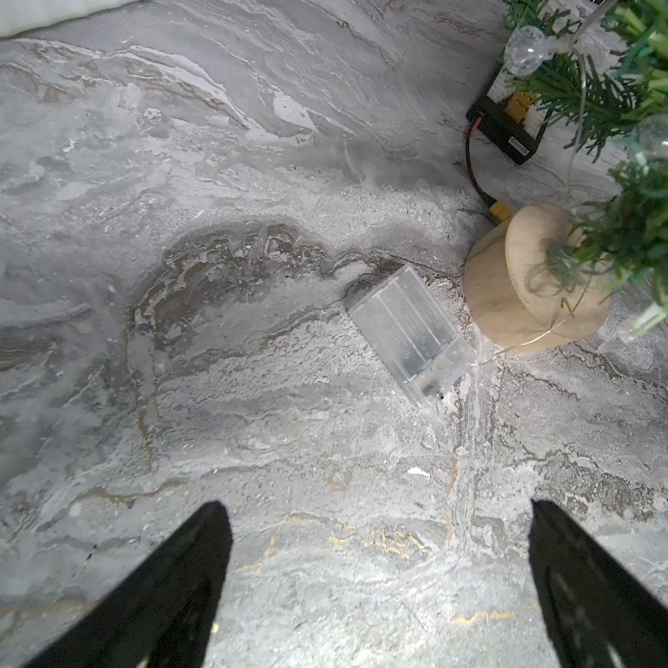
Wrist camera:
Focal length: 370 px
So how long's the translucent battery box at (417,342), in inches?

3.0 in

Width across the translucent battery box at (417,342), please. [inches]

2.0 in

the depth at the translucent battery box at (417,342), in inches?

9.3 in

